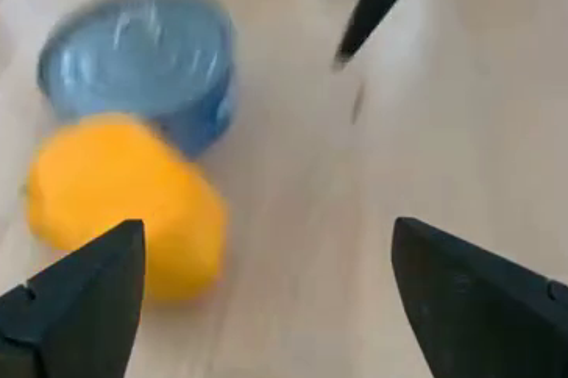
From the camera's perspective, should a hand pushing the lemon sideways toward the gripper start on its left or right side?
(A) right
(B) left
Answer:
(B) left
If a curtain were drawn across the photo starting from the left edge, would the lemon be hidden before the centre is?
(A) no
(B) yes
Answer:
(B) yes
